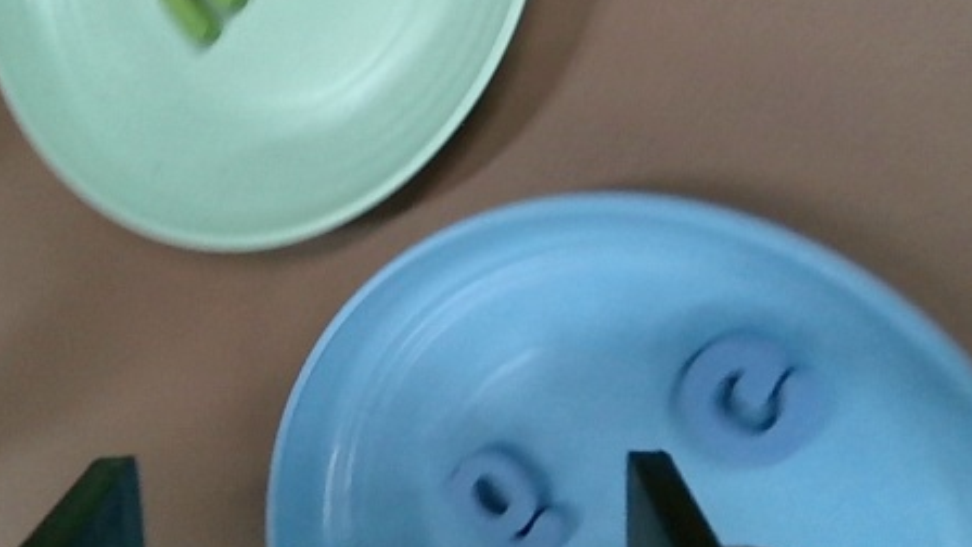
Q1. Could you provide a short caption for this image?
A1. Two plates on a brown surface

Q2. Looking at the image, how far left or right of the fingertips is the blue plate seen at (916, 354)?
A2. 12.0 cm right

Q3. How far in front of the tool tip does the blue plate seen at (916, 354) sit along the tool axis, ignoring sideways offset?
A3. 2.9 cm

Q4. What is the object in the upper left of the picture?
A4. A pale green plate

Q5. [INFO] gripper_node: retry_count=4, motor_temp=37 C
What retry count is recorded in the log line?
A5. The recorded retry count is 4.

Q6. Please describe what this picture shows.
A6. Two round plates, one pale green and one blue, rest on a brown surface, with green pieces on the former, purplish curled items on the latter, and dark gripper fingers at the lower edge.

